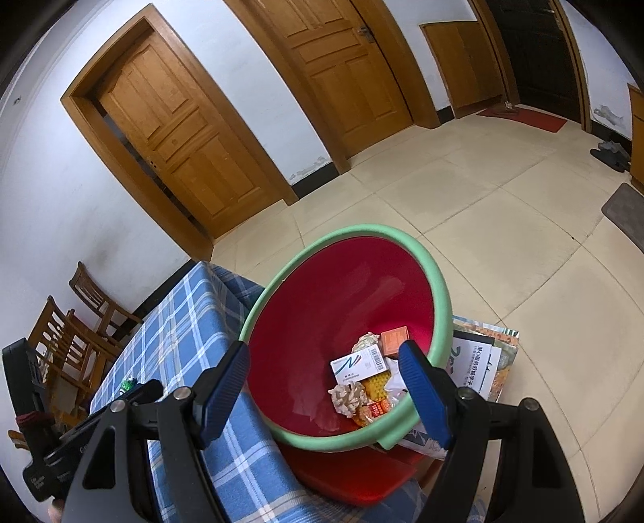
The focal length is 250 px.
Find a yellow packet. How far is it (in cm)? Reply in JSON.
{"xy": [376, 382], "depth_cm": 38.2}
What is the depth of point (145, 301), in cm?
194.5
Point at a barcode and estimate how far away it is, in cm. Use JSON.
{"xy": [378, 359], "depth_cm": 38.7}
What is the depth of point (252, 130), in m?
1.36
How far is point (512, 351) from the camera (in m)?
0.31
